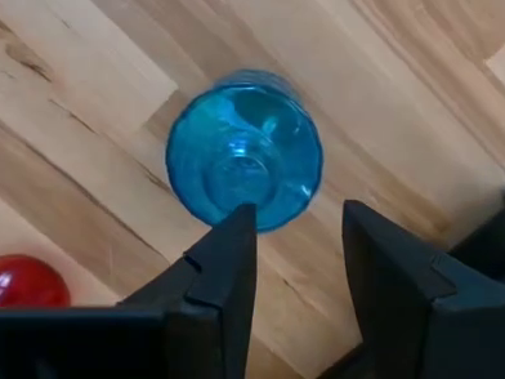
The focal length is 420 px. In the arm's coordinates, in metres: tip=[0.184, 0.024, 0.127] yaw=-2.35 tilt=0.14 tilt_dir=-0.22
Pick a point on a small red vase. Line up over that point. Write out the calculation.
Small red vase: at (13, 281)
Going straight down, the gripper lands at: (299, 170)
Error right in the picture ≈ -0.167 m
Error up in the picture ≈ -0.093 m
Picture right, in the arm's axes = (cos(yaw), sin(yaw)) = (cos(-2.35), sin(-2.35)) = (-0.703, -0.711)
Picture up, in the arm's axes = (-sin(yaw), cos(yaw)) = (0.711, -0.703)
Move = error right · picture right + error up · picture up = -0.167 · (-0.703, -0.711) + (-0.093) · (0.711, -0.703) = (0.051, 0.184) m
New position = tip + move = (0.184, 0.024) + (0.051, 0.184) = (0.235, 0.208) m
Distance to move = √(0.051² + 0.184²) = 0.191 m
Lined up to begin with (within 0.02 m)? 0.191 ≥ 0.02, so no
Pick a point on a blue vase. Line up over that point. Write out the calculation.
Blue vase: at (245, 157)
Going straight down, the gripper lands at: (299, 170)
Error right in the picture ≈ -0.019 m
Error up in the picture ≈ 0.005 m
Picture right, in the arm's axes = (cos(yaw), sin(yaw)) = (cos(-2.35), sin(-2.35)) = (-0.703, -0.711)
Picture up, in the arm's axes = (-sin(yaw), cos(yaw)) = (0.711, -0.703)
Move = error right · picture right + error up · picture up = -0.019 · (-0.703, -0.711) + 0.005 · (0.711, -0.703) = (0.017, 0.010) m
New position = tip + move = (0.184, 0.024) + (0.017, 0.010) = (0.201, 0.034) m
Distance to move = √(0.017² + 0.010²) = 0.01972 m
Lined up to begin with (within 0.02 m)? 0.01972 < 0.02, so yes
